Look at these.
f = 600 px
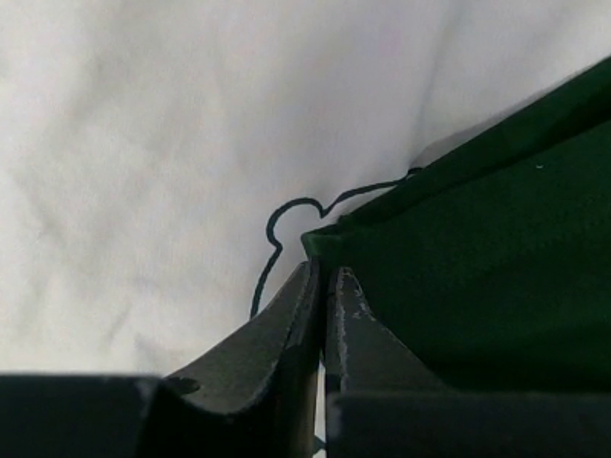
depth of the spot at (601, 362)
approximately 16.2 centimeters
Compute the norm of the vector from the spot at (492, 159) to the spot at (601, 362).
approximately 6.4 centimeters
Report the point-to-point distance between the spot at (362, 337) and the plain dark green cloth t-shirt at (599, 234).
approximately 8.7 centimeters
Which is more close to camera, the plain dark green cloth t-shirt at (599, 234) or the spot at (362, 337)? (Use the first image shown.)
the spot at (362, 337)
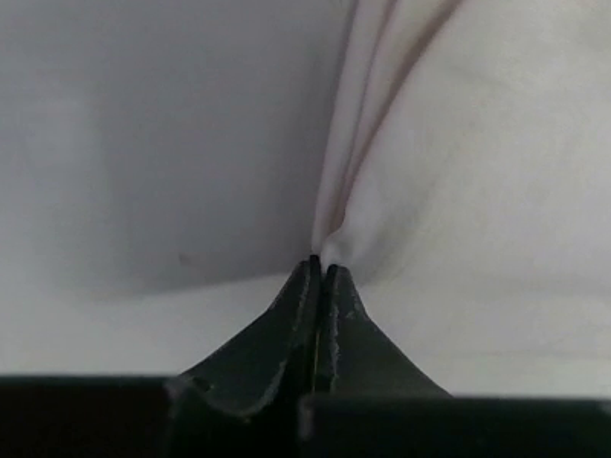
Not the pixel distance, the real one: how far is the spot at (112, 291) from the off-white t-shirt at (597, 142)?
approximately 12.7 centimeters
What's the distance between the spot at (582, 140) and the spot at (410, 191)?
approximately 4.7 centimeters
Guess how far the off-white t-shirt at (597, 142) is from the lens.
approximately 14.9 centimeters
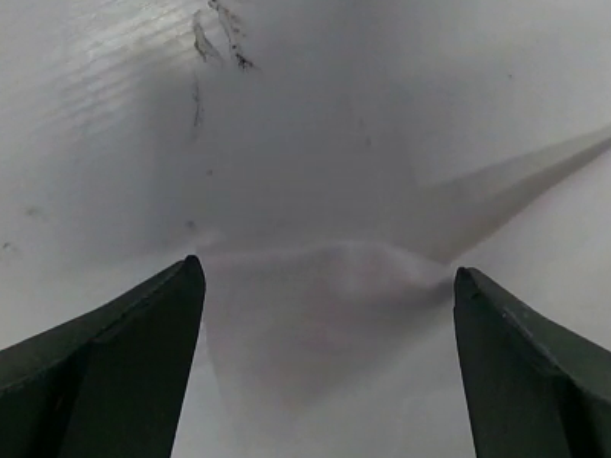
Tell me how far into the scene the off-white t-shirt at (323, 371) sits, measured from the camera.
approximately 19.3 centimeters
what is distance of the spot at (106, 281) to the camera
approximately 17.6 centimeters
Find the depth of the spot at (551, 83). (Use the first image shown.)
approximately 16.3 centimeters
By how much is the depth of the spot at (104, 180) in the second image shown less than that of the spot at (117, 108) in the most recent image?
3.0 centimeters
